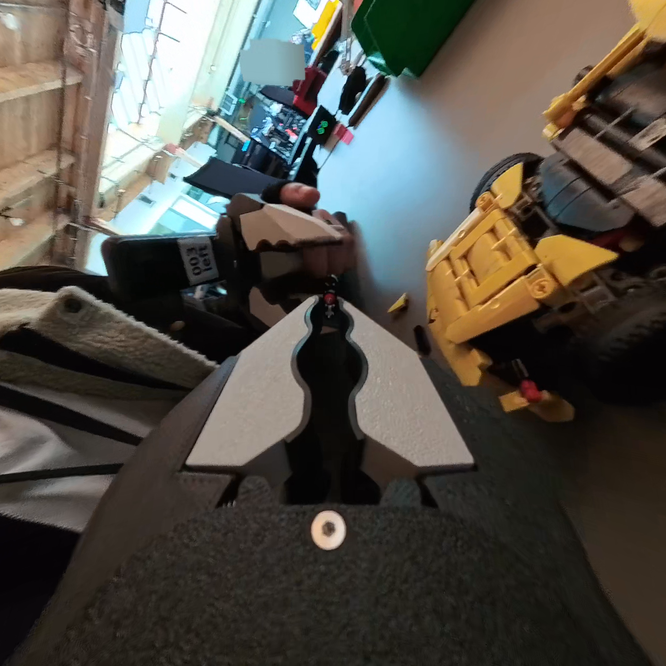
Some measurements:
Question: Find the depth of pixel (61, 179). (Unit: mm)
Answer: Roughly 4483 millimeters

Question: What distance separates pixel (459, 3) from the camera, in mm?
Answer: Roughly 361 millimeters

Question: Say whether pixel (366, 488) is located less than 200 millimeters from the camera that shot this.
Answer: Yes

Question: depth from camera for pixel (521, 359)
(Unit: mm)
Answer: Roughly 112 millimeters

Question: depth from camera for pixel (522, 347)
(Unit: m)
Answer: Roughly 0.11 meters

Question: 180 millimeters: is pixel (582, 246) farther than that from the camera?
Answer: No

